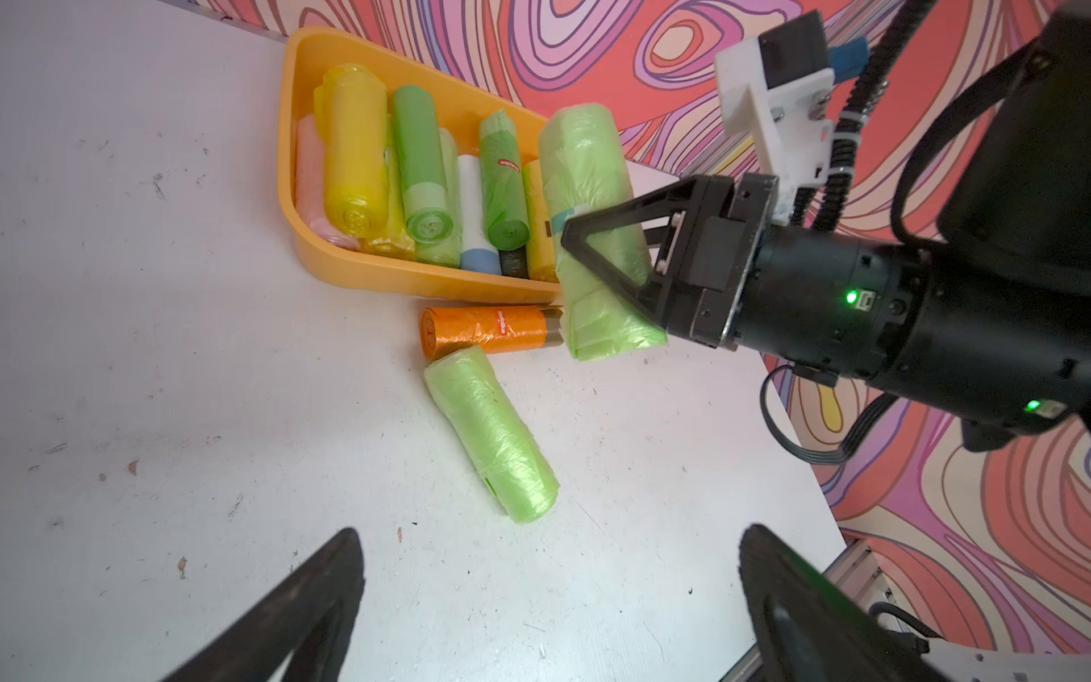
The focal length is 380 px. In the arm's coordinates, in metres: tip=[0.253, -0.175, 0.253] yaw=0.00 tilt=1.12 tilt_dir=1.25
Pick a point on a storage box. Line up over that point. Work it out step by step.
Storage box: pixel (377, 271)
Spot straight below the gripper: (361, 576)
Error right in the image: about -0.045 m (as if seen from straight overhead; perspective puts the point's pixel right of the landing spot)
Error up in the image: about 0.191 m
Image right, in the arm's axes = (cos(yaw), sin(yaw)) = (cos(0.00), sin(0.00)) = (1.000, 0.000)
Image up, in the arm's axes = (-sin(yaw), cos(yaw)) = (0.000, 1.000)
Move = error right * image right + error up * image up = -0.045 * (1.000, 0.000) + 0.191 * (0.000, 1.000) = (-0.045, 0.191) m
New position = tip + move = (0.253, -0.175) + (-0.045, 0.191) = (0.208, 0.016) m
Distance to move = sqrt((-0.045)^2 + 0.191^2) = 0.196 m
Lined up before the move (within 0.02 m)? 0.196 >= 0.02, so no
